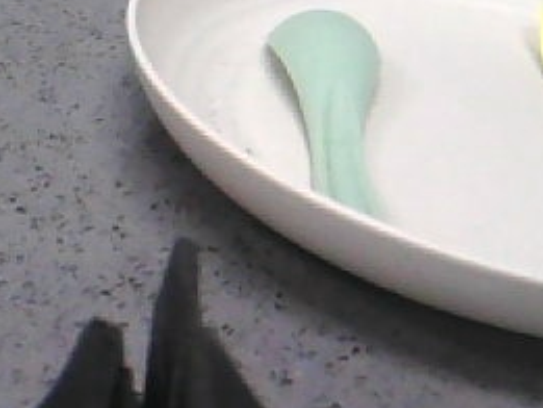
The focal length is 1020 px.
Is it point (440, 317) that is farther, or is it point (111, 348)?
point (440, 317)

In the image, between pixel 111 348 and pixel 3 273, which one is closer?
pixel 111 348

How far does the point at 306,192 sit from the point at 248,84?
0.108 metres

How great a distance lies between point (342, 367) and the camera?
218 millimetres

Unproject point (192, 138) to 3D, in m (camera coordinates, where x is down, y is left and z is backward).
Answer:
(-0.016, 0.019, -0.243)

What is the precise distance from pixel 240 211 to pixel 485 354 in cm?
7.0

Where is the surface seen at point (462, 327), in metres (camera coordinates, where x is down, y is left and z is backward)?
(0.028, -0.043, -0.237)

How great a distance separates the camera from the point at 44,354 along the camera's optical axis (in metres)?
0.204

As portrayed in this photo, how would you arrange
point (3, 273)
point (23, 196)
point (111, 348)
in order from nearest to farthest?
point (111, 348) < point (3, 273) < point (23, 196)

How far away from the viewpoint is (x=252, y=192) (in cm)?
23.3

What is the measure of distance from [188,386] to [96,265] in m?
0.134

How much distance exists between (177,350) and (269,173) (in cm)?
11.3

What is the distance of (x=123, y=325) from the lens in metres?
0.217

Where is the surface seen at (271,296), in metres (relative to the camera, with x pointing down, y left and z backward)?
(0.021, 0.000, -0.234)

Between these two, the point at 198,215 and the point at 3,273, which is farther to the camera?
the point at 198,215

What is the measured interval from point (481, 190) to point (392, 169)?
0.025m

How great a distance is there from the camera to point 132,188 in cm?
26.3

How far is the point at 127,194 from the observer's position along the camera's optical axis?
260mm

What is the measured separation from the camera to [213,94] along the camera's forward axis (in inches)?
12.01

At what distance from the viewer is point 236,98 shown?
30.9cm

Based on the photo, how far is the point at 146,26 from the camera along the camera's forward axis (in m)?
0.289

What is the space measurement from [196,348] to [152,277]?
125 mm

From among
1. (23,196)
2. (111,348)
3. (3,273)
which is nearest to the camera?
(111,348)
